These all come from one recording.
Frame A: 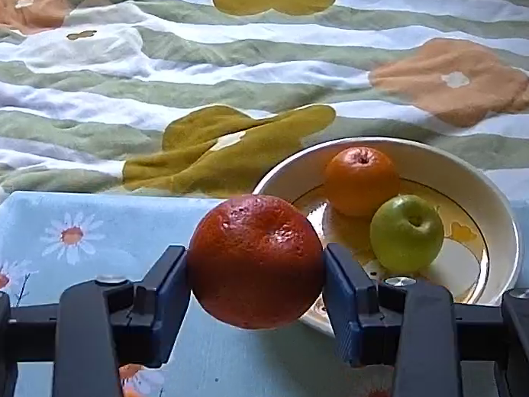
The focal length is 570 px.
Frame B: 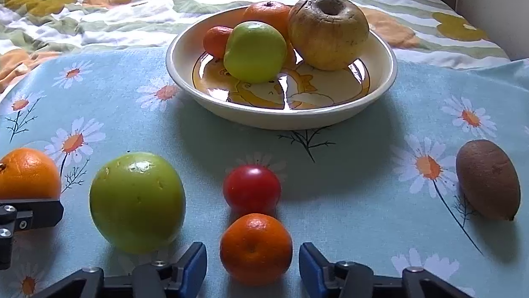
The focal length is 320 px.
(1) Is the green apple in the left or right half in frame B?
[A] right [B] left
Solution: B
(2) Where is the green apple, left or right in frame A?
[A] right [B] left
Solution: A
